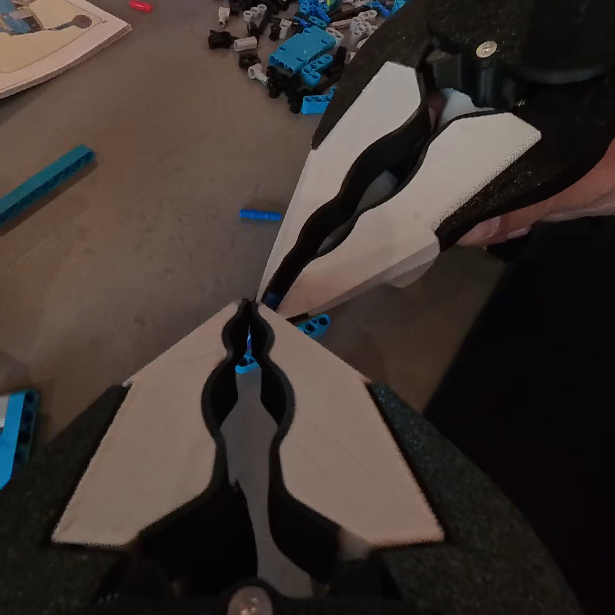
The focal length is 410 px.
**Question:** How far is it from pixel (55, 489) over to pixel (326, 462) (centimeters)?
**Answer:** 4.8 cm

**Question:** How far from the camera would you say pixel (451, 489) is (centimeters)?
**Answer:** 7.3 cm

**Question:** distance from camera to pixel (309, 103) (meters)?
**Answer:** 0.296 m

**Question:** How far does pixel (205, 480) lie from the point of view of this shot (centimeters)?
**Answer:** 6.8 cm

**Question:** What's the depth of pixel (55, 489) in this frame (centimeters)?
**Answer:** 6.3 cm

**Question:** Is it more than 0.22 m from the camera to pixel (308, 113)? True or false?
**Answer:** true

